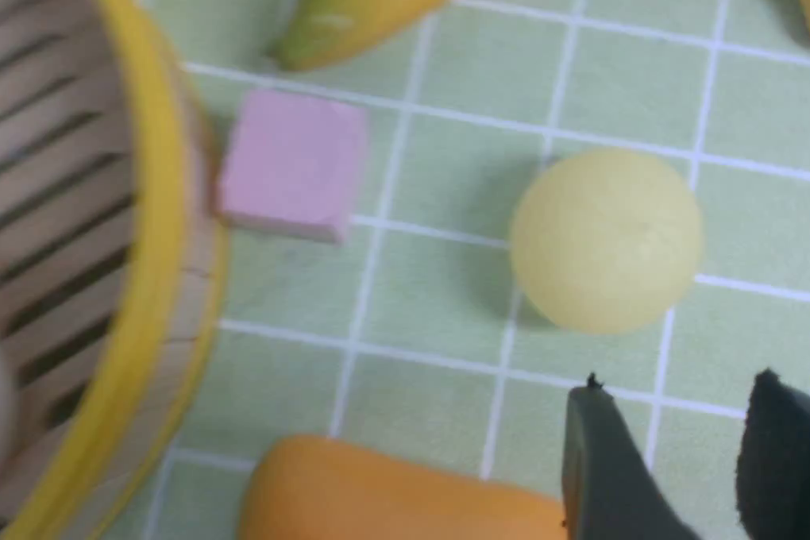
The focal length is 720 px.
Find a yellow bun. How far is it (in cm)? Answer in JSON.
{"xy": [608, 217], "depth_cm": 21.3}
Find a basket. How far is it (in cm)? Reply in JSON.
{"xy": [47, 235], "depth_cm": 21.5}
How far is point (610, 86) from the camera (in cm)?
24.6
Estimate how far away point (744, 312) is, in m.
0.234
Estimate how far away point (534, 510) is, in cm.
17.7
